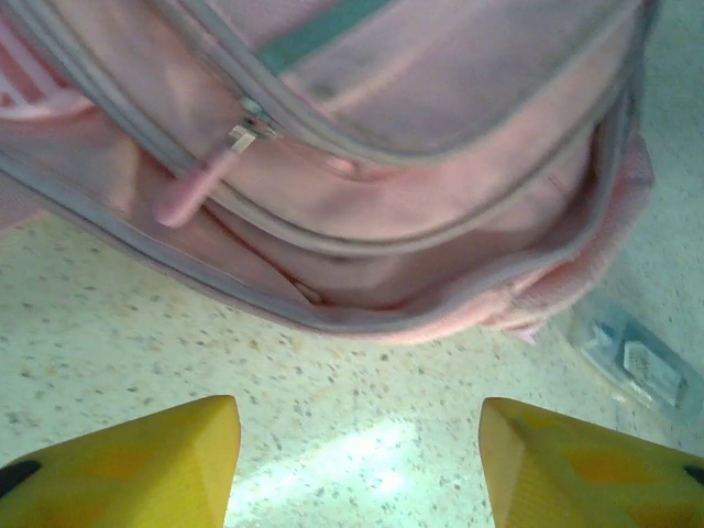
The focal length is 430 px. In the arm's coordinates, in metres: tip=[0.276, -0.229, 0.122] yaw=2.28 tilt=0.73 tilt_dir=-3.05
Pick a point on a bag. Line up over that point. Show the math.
Bag: at (289, 209)
Spot straight below the gripper: (246, 362)
Offset right in the picture ≈ -0.001 m
Offset up in the picture ≈ 0.057 m
Picture right, in the arm's axes = (cos(yaw), sin(yaw)) = (cos(2.28), sin(2.28)) = (-0.651, 0.759)
Picture up, in the arm's axes = (-sin(yaw), cos(yaw)) = (-0.759, -0.651)
Move = offset right · picture right + offset up · picture up = -0.001 · (-0.651, 0.759) + 0.057 · (-0.759, -0.651) = (-0.043, -0.038) m
New position = tip + move = (0.276, -0.229) + (-0.043, -0.038) = (0.233, -0.267) m
Distance to move = √((-0.043)² + (-0.038)²) = 0.057 m
Lined up already (within 0.02 m)? 0.057 ≥ 0.02, so no
